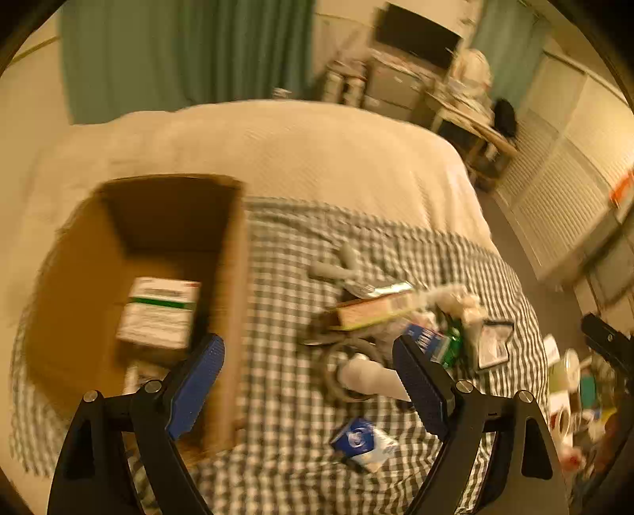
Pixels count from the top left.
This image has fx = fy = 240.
**Question:** Need to know if point column 301, row 269 is further from the camera than point column 377, row 330.
**Answer:** yes

**Question:** i need the depth for point column 185, row 206
(in meters) Roughly is fine.
**Answer:** 0.27 m

**Question:** Compute the norm of the vector from point column 185, row 206 to point column 301, row 269. (in meters) Roughly is fine.
**Answer:** 0.19 m

**Question:** What's nearer the camera in this picture, point column 510, row 197 or point column 228, row 206?
**Answer:** point column 228, row 206

**Question:** Tell me the distance between point column 377, row 330 and point column 510, row 197. (in meters) Roughly is fine.
**Answer:** 2.57 m

**Question:** From this vantage point, how far off is point column 193, row 272? (in meters) Roughly is fine.
**Answer:** 0.33 m

